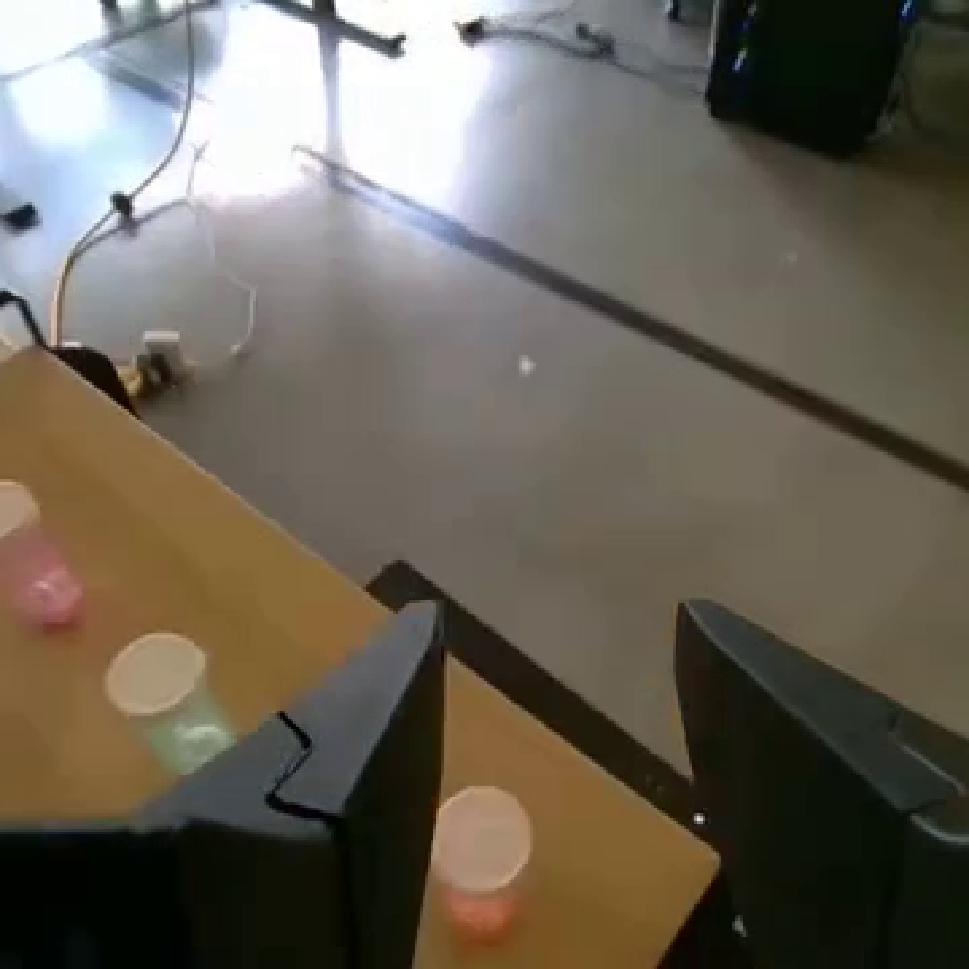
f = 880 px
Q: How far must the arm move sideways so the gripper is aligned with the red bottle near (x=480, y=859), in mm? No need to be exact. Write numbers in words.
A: thirteen millimetres left
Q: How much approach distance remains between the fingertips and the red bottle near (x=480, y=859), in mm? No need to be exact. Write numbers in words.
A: seventy-eight millimetres
